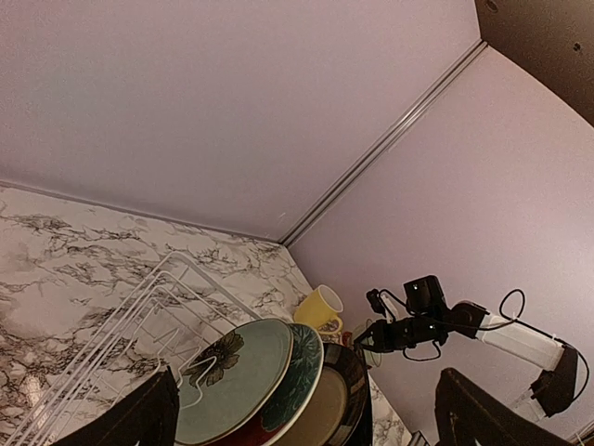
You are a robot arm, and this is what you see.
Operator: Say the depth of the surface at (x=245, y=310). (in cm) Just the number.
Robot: 63.0
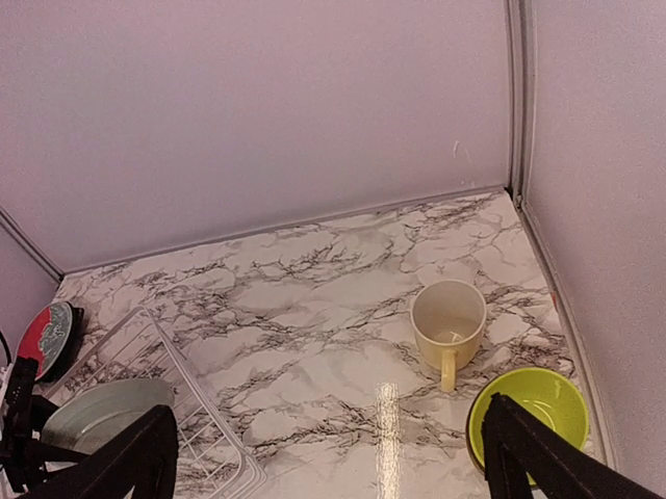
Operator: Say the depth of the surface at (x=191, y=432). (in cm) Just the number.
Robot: 43.7
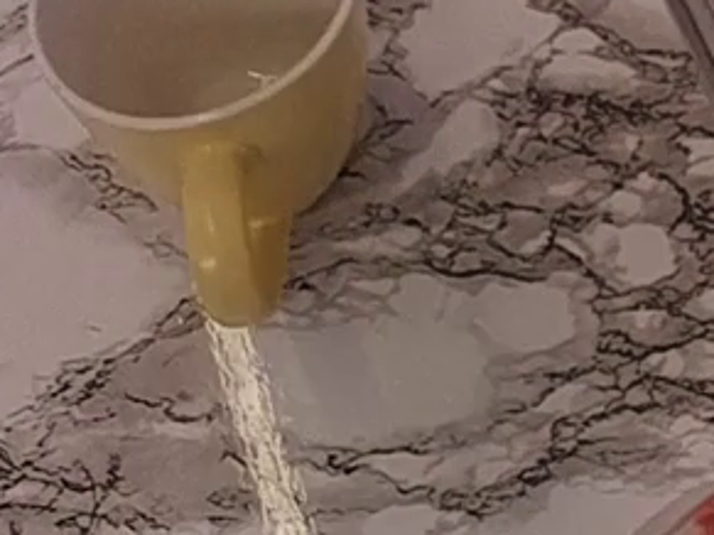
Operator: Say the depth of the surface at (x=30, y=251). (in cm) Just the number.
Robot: 28.0
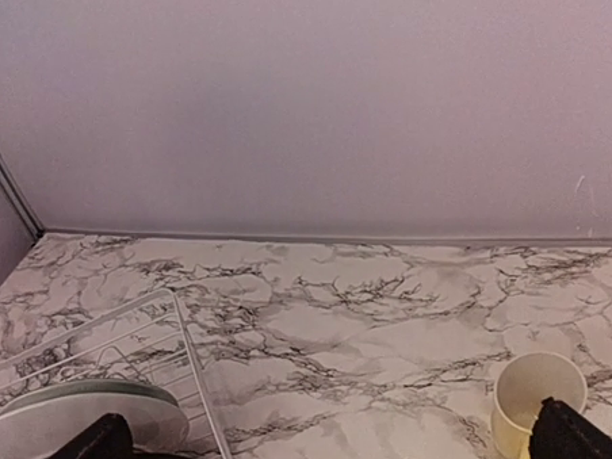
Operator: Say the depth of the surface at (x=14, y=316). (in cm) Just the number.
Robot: 73.6
